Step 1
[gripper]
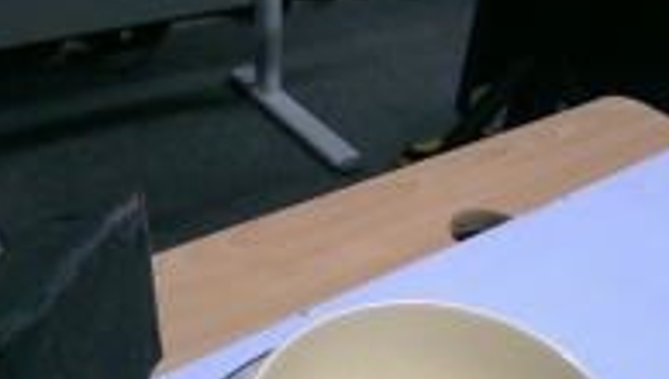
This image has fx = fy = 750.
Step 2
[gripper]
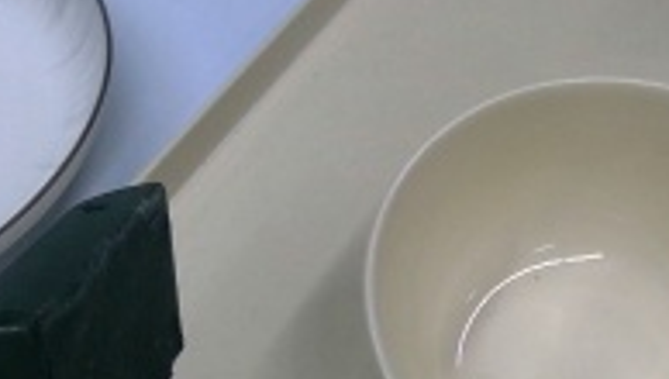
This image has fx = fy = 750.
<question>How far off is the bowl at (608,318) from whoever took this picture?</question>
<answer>0.220 metres</answer>
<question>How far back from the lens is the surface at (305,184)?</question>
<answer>0.258 metres</answer>
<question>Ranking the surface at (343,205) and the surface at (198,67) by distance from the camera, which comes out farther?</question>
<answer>the surface at (198,67)</answer>
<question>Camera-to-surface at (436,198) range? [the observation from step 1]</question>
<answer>0.493 metres</answer>
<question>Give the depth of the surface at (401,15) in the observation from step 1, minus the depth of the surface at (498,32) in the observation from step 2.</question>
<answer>2.282 metres</answer>
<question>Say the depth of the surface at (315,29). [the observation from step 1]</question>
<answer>2.415 metres</answer>
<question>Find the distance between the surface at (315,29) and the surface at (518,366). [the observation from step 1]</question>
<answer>2.233 metres</answer>
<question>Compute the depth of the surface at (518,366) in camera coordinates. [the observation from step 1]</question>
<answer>0.256 metres</answer>
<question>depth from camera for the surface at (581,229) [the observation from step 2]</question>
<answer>0.226 metres</answer>
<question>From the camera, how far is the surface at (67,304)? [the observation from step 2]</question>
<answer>0.075 metres</answer>
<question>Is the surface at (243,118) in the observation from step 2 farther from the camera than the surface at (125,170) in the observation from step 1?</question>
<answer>no</answer>
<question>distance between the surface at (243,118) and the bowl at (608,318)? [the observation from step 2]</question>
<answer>0.143 metres</answer>
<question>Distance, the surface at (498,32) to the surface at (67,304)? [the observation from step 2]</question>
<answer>0.249 metres</answer>
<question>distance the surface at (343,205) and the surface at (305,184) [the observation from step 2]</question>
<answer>0.016 metres</answer>
